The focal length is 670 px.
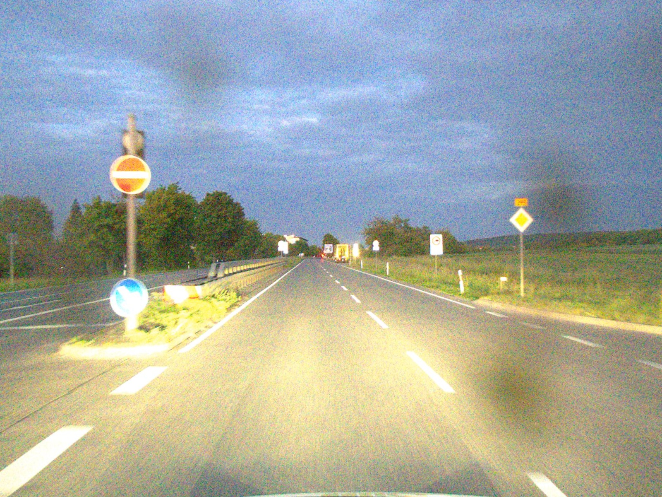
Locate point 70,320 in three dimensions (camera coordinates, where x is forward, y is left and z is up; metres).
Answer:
(15.14, 5.86, -1.55)

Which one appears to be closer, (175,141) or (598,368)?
(598,368)

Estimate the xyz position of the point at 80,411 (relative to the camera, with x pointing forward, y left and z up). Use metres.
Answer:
(6.30, 2.34, -1.45)

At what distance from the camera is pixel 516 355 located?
10380 millimetres

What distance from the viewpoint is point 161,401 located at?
6.73m

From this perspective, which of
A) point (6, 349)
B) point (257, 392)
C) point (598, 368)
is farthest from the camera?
point (6, 349)

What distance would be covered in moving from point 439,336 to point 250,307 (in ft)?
24.5

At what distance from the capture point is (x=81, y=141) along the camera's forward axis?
10.9 m

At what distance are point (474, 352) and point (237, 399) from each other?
16.0ft

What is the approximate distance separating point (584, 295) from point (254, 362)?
1582 cm

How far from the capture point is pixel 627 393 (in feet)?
24.8

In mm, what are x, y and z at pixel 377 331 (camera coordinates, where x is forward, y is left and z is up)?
(13237, -915, -1565)

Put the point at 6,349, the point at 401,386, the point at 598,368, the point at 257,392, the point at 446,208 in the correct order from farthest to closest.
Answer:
the point at 446,208, the point at 6,349, the point at 598,368, the point at 401,386, the point at 257,392

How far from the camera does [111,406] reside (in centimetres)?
649

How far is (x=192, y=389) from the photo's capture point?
733 cm

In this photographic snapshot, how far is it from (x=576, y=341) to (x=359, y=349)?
432cm

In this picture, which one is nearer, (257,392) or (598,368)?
(257,392)

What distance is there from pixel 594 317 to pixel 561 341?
4459 mm

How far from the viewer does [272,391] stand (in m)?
7.31

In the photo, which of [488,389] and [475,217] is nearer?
[488,389]

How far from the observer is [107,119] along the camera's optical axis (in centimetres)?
1079

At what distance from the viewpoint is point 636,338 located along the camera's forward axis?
12871 millimetres

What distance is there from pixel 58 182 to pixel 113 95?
1632 mm
